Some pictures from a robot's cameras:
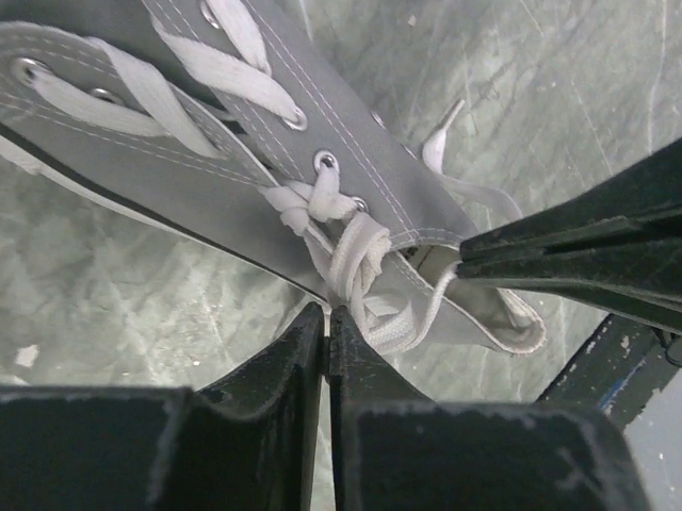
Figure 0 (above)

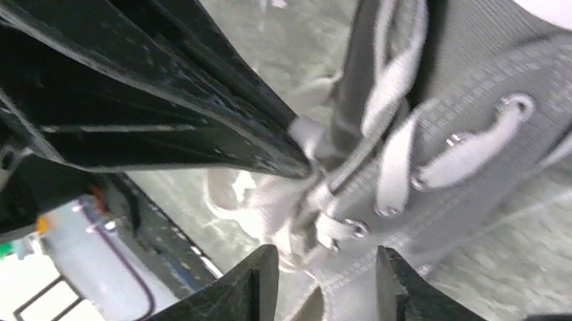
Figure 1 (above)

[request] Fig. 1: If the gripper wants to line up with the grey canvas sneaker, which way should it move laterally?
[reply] right
